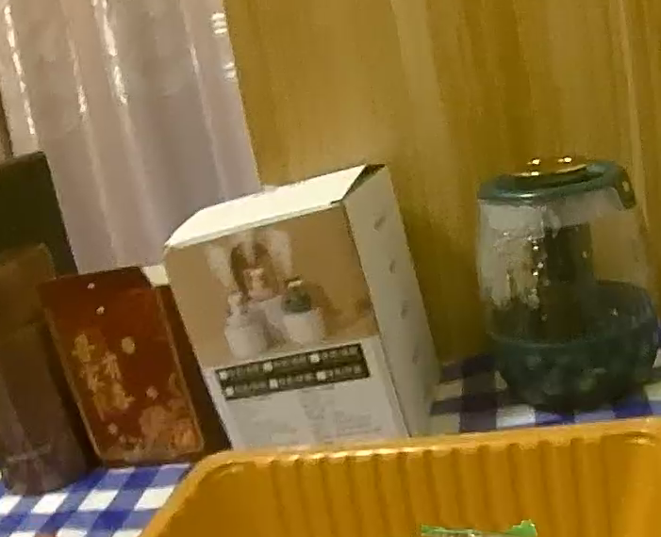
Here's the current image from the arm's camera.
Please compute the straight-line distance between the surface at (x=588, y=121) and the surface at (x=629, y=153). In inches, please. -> around 1.7 inches
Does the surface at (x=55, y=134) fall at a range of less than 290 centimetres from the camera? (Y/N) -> Y
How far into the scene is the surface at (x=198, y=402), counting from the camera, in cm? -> around 54.6 centimetres
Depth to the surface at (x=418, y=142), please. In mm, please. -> around 556 millimetres
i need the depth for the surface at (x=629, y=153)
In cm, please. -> around 52.9 centimetres
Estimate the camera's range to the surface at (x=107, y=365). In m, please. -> around 0.542 metres
